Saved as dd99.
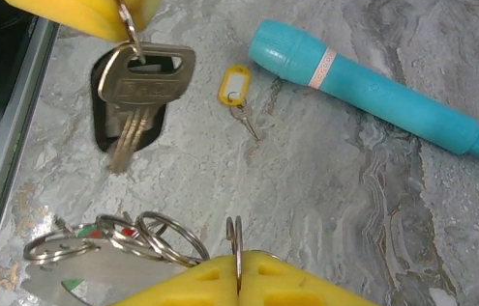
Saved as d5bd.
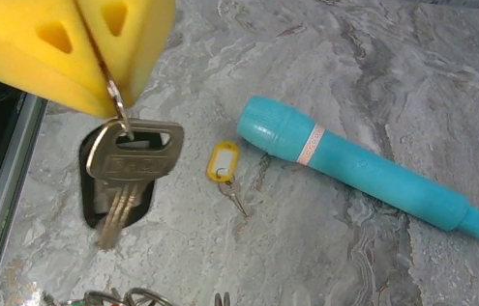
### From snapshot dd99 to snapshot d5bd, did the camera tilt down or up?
up

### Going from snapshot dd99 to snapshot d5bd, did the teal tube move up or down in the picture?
down

